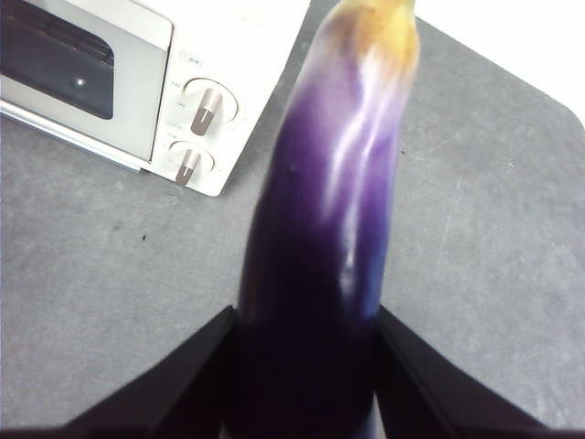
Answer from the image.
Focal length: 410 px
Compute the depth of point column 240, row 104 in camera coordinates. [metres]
About 0.268 metres.

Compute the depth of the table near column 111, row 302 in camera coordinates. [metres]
About 0.345 metres.

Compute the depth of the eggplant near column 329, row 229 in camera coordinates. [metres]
About 0.098 metres.

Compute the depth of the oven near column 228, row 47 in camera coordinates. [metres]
About 0.233 metres.

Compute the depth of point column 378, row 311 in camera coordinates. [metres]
About 0.111 metres.

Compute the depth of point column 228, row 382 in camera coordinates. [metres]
About 0.103 metres.

